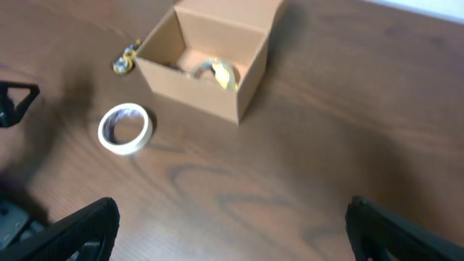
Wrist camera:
Operator: Suppose the white tape roll near [126, 109] and a cup placed at the exact middle of the image trade positions. Which way does the cup travel, left or right?
Robot: left
Operator: Looking at the front of a transparency of this image, is the lid near [254, 13] on the left or right of the white tape roll near [126, 109]?
Robot: right
Operator: After mirroring the image left-to-right, which would appear higher, the lid near [254, 13] or the white tape roll near [126, 109]?
Robot: the lid
